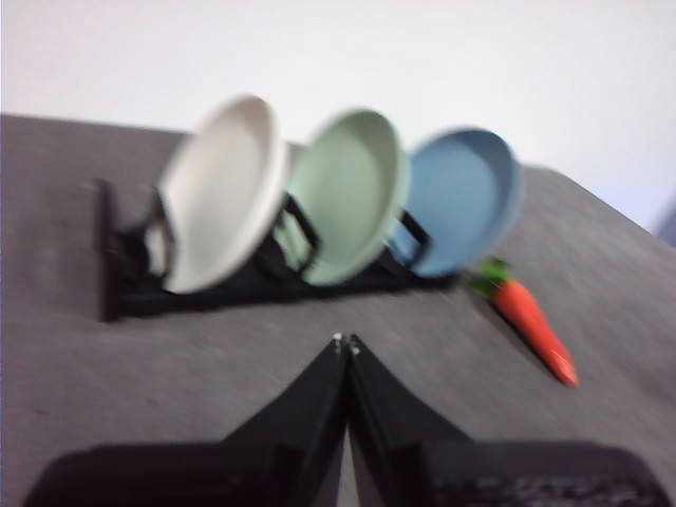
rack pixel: (x=211, y=296)
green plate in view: yes
